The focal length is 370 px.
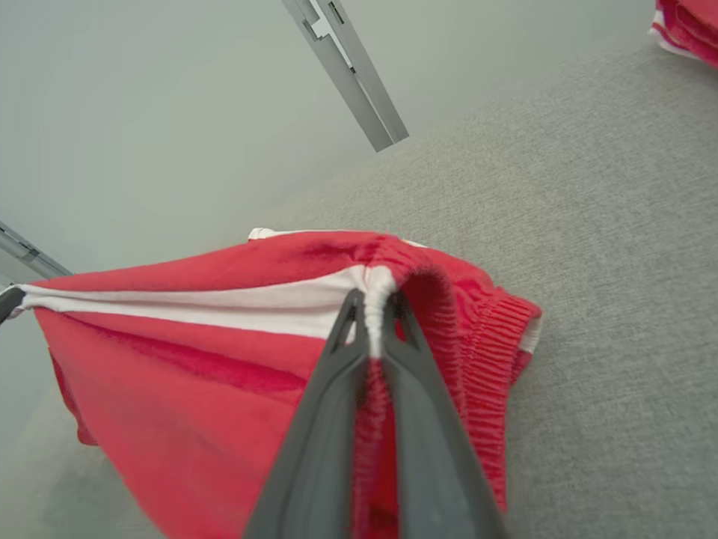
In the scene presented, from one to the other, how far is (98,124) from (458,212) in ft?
2.813

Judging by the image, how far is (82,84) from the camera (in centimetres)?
71.3

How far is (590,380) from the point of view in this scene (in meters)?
0.139

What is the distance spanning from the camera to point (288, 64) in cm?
65.3

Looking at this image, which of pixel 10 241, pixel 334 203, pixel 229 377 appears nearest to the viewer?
pixel 229 377

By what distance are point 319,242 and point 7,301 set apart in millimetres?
263

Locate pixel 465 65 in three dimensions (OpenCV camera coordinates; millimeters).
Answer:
(179, -340, 608)

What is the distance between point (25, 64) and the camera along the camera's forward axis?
0.695m

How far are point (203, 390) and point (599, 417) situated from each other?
0.492ft

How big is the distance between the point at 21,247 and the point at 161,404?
1263 millimetres

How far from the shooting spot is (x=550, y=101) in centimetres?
28.1

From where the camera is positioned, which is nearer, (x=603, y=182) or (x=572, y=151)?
(x=603, y=182)

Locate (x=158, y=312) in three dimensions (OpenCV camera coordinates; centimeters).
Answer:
(-9.3, 2.0, 17.2)

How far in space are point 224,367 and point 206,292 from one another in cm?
3.2

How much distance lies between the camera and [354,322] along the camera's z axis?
0.090 meters

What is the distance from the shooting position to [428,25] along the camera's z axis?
1.890 ft

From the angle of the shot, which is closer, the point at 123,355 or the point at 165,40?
the point at 123,355

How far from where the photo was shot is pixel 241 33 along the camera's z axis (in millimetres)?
624

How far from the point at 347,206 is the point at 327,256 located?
0.231 metres

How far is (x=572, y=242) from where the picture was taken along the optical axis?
18.1 centimetres

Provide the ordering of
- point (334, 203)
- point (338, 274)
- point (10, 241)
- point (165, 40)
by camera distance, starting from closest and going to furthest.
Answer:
point (338, 274) < point (334, 203) < point (165, 40) < point (10, 241)

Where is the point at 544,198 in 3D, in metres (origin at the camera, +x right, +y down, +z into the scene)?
(0.106, -0.040, 0.209)
